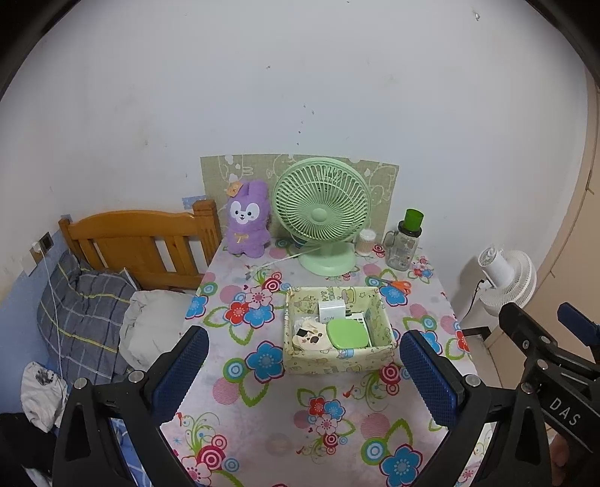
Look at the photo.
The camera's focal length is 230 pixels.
In this photo, does the green rounded case at <347, 333> lie less than 70 centimeters from the point the shot was taken from?
Answer: yes
Report the depth value at the spot at <462, 312>. I need it in cm. Leave out the unit.
Answer: 82.2
What's the range from the camera to the white charger block at <332, 309>? I need it in cm. Leave out the unit.
Answer: 47.2
From the camera, how far is the spot at <224, 206>? I need it in cm. Leave out the unit.
Answer: 71.1
the depth at the spot at <383, 115>? I need it in cm. Leave out the unit.
Answer: 51.4
quick check: the spot at <160, 239> or the spot at <420, 126> closer to cam?
Answer: spot at <420, 126>
Find the depth of the spot at <249, 417>. I need it in cm. Leave out the unit.
Answer: 34.6
